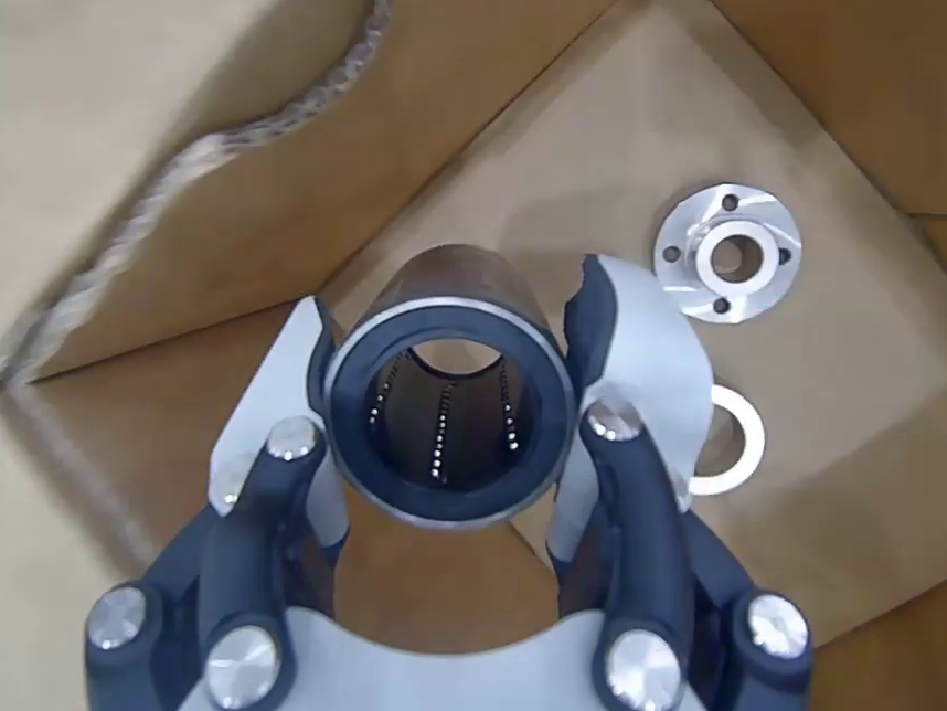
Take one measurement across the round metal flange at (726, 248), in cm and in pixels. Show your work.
True size ≈ 5.7 cm
Opposite edges: (695, 194), (762, 312)
Size in the image = √((762 − 695)² + (312 − 194)²) = 136 px
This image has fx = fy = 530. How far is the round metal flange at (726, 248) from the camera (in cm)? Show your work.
Depth = focal length × true size / size in the image = 530 × 5.7 / 136 = 22.2 cm
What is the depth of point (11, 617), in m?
0.135
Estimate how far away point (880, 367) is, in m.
0.212
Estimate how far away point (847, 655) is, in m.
0.223
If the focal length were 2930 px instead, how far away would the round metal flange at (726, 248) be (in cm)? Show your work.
Depth = focal length × true size / size in the image = 2930 × 5.7 / 136 = 122.8 cm
